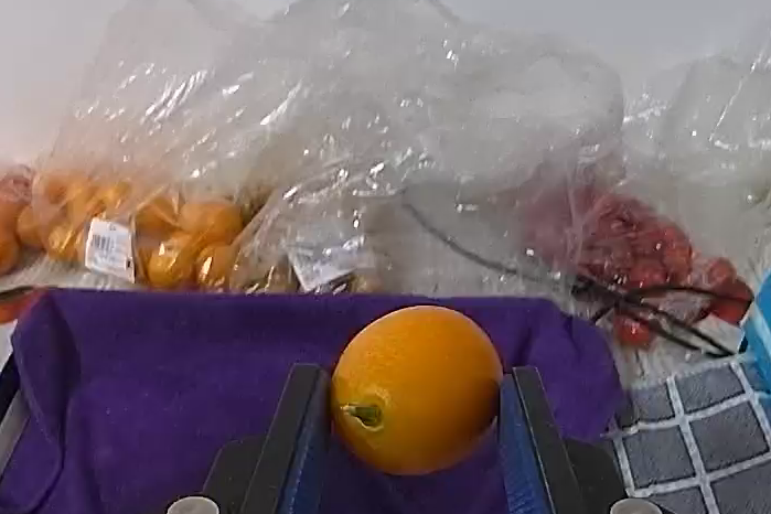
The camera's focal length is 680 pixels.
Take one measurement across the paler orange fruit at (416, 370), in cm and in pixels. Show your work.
Real size ≈ 3.1 cm
Edges: (407, 476), (423, 306)
Apparent size = √((423 - 407)² + (476 - 306)²) = 171 px
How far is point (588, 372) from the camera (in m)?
0.340
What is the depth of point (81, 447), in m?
0.335
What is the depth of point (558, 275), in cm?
39.3
